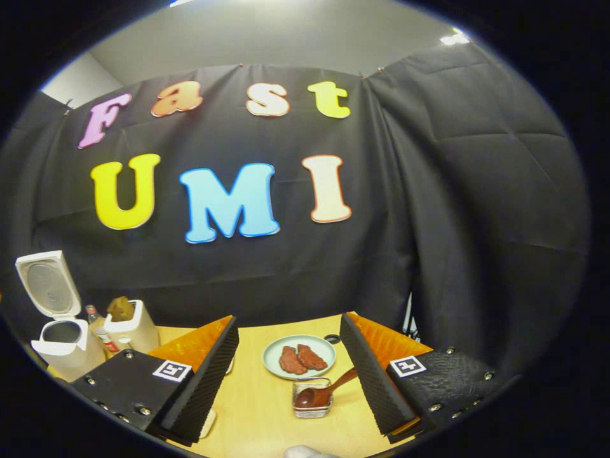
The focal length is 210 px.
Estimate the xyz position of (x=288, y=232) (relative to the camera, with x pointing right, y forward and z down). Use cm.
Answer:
(-6.0, 76.0, 1.5)

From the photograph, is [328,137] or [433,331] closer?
[433,331]

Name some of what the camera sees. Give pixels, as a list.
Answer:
- holder (312, 407)

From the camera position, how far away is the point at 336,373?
39.2 cm

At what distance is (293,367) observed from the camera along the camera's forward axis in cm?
41.0

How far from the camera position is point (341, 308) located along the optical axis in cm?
81.3

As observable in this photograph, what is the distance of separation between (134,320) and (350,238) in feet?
2.716

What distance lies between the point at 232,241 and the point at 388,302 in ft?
2.327

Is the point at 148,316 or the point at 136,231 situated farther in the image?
the point at 136,231

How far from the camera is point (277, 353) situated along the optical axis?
47.2 centimetres

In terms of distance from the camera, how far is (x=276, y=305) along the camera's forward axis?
2.438 feet

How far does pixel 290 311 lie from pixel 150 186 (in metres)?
0.773

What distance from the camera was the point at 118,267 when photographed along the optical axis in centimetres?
53.9

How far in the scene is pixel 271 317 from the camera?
2.413 ft

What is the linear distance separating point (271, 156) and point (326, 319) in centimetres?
72.5

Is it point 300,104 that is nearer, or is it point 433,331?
point 433,331

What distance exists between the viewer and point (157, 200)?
599 mm

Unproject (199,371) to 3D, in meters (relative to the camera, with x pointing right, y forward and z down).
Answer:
(-0.046, 0.062, 0.074)
